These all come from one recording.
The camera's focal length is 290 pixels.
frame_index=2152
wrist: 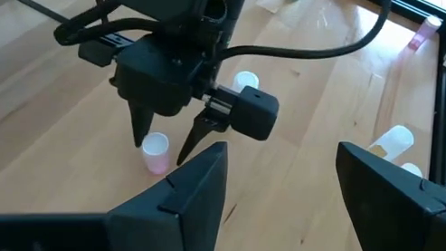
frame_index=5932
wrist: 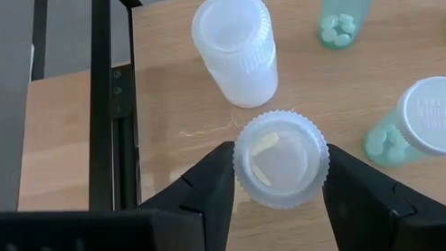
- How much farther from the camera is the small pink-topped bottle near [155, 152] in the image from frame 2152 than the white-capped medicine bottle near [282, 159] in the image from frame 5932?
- 0.206 m.
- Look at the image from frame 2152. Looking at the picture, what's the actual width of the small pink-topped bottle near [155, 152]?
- Around 0.026 m.
